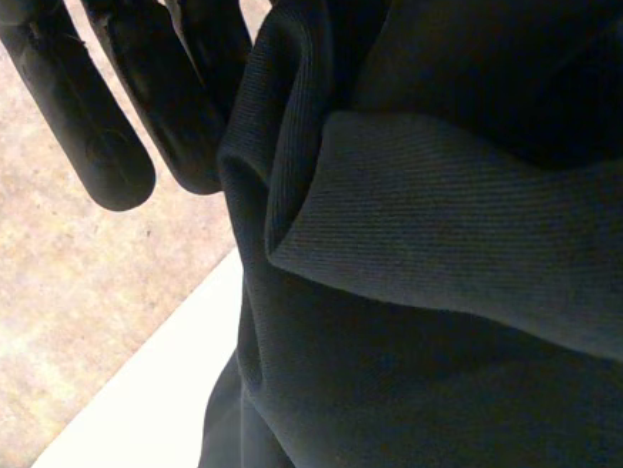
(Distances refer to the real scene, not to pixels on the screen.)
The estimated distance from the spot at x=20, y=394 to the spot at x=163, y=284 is 22.3 centimetres.
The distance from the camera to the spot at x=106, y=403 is 69.6 centimetres.
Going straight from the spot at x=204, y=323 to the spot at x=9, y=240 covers 25.6 centimetres.
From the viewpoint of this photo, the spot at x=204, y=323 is 67.9 centimetres away.
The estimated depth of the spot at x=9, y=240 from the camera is 64.7 centimetres.
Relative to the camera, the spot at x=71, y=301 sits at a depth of 69.3 centimetres.
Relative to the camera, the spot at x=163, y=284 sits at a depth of 73.4 centimetres.
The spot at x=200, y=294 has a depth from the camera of 73.1 centimetres.
